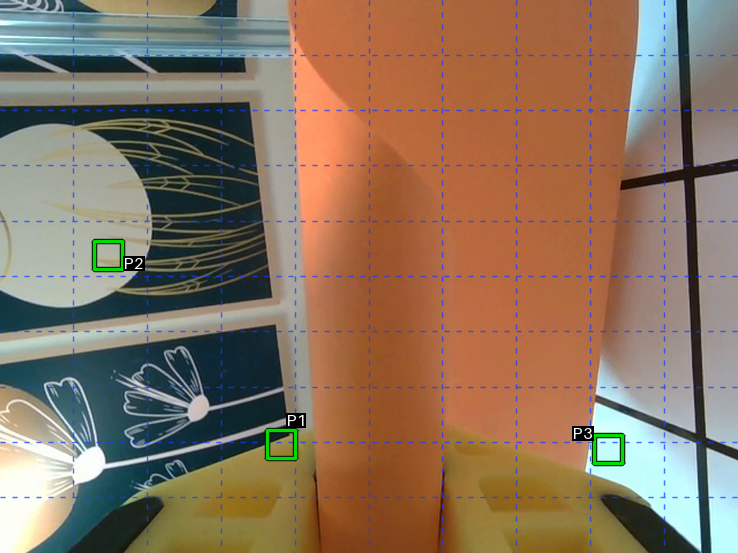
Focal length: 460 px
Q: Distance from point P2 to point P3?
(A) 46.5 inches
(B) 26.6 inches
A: B
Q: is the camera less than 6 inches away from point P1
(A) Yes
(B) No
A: A
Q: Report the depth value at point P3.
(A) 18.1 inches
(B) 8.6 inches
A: B
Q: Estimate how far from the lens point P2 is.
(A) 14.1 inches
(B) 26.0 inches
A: B
